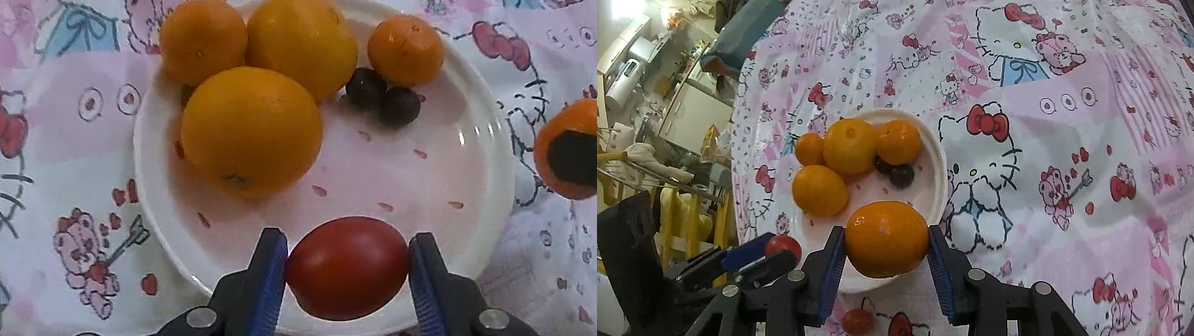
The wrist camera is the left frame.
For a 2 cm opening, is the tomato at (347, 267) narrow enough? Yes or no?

No.

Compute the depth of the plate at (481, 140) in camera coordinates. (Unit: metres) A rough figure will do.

Approximately 0.22 m.

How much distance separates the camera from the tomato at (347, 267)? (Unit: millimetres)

Approximately 109 mm.

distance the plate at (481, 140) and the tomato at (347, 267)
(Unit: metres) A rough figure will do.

Approximately 0.14 m.

